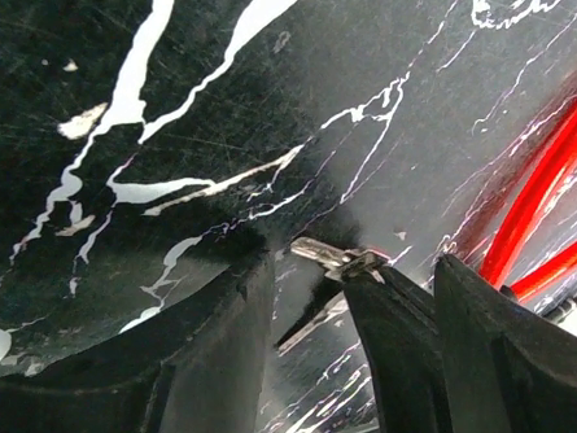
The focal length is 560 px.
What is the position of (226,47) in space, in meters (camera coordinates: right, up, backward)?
(-0.010, 0.029, -0.096)

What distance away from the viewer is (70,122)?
0.091 meters

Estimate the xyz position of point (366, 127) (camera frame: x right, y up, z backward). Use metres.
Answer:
(0.019, 0.022, -0.135)

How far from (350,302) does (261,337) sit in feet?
0.183

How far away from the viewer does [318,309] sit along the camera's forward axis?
20.1cm

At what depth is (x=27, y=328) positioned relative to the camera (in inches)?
4.75

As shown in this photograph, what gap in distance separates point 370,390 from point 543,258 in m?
0.146

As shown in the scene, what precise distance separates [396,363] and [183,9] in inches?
4.99

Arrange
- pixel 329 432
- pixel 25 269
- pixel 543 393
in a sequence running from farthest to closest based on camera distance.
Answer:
pixel 329 432 > pixel 25 269 > pixel 543 393

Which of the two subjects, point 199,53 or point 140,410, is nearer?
point 140,410

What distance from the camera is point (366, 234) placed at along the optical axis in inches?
7.01

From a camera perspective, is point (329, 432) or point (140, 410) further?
point (329, 432)

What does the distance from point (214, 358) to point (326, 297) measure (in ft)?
0.348

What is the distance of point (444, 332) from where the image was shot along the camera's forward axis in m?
0.125

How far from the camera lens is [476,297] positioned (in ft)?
0.341

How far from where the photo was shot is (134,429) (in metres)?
0.062

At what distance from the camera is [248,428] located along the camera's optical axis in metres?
0.120

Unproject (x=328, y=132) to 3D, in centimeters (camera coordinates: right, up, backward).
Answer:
(1.0, 1.9, -12.9)

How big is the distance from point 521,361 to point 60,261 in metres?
0.084

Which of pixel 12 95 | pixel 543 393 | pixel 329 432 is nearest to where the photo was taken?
pixel 543 393

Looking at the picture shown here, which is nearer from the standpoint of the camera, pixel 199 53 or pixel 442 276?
pixel 199 53

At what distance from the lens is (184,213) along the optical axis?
12.1cm

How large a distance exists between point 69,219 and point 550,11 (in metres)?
0.130
